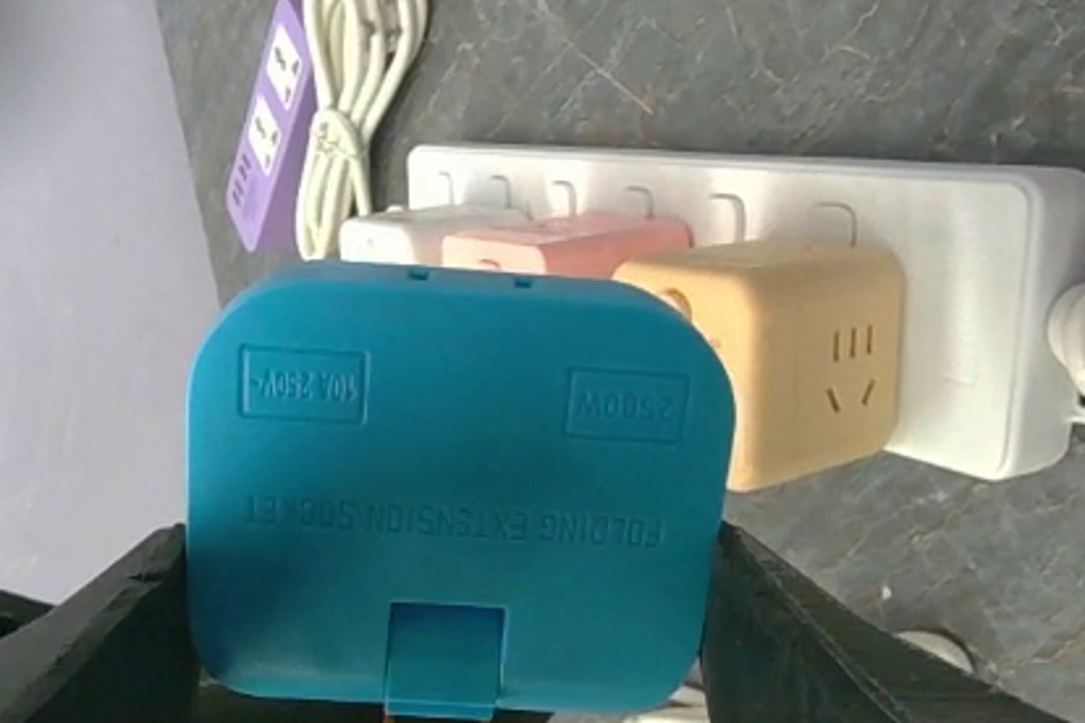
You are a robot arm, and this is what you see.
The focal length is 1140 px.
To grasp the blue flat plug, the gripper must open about 6.2 centimeters.
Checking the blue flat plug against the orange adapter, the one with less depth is the blue flat plug.
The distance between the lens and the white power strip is 29.5 centimeters.
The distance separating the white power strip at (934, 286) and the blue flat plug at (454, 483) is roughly 20.9 centimeters.
